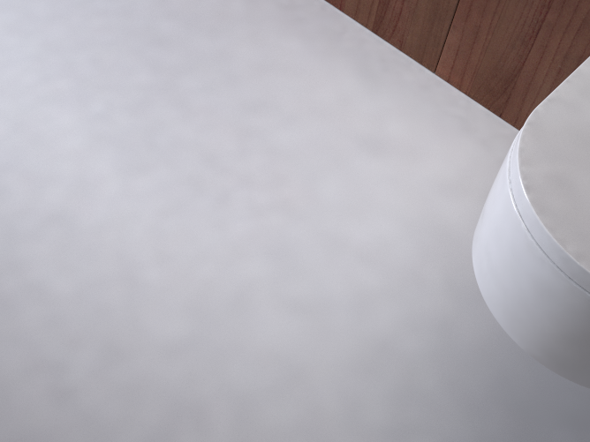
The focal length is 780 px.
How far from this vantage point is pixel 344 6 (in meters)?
1.58

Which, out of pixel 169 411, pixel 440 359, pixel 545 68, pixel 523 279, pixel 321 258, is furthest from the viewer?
pixel 545 68

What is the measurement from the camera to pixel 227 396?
1097 millimetres

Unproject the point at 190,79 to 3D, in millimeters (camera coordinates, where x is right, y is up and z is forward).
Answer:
(-195, 263, 1441)

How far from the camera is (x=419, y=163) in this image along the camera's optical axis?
1.38 m

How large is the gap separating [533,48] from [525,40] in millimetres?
20

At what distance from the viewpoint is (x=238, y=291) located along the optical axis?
1194 mm

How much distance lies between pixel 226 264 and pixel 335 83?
453 mm

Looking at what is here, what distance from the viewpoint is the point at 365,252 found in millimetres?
1261

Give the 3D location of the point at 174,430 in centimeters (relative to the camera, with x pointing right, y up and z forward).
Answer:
(-16, -28, 106)

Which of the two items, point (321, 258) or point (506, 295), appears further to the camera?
point (321, 258)

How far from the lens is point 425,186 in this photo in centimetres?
135

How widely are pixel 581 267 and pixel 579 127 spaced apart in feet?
0.60

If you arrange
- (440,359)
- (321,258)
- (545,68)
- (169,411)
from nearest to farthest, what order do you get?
(169,411), (440,359), (321,258), (545,68)

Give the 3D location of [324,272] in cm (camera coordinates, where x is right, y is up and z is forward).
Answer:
(5, -8, 123)

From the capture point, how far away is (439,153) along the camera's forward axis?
1.40 m

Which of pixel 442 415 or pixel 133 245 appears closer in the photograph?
pixel 442 415

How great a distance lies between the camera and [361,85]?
148cm

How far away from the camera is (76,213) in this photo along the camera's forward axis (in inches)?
49.0

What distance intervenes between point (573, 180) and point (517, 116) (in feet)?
2.14

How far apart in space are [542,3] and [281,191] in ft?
1.70

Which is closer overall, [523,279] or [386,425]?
[523,279]

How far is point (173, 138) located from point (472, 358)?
0.61 m
